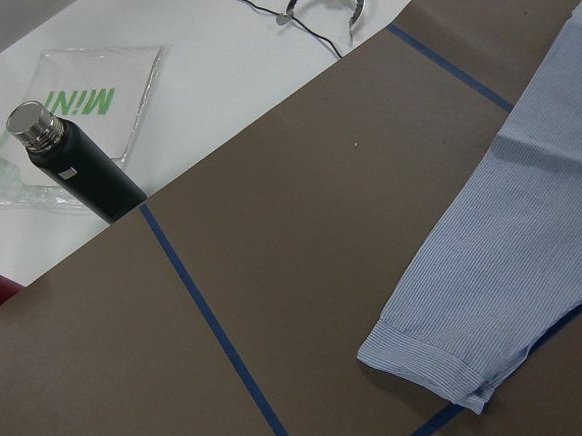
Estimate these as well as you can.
From the camera, how far is the black bottle located at <82, 170> (cm)?
Estimated at 58.9 cm.

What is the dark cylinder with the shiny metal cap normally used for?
Holding drinks

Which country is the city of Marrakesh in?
Marrakesh is in Morocco.

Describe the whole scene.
A piece of light blue striped fabric lies on a brown surface marked with dark blue lines. Along the upper left is a white area with a dark bottle and a clear plastic package with green lettering. Part of a black cable and a curved metallic item show at the top edge.

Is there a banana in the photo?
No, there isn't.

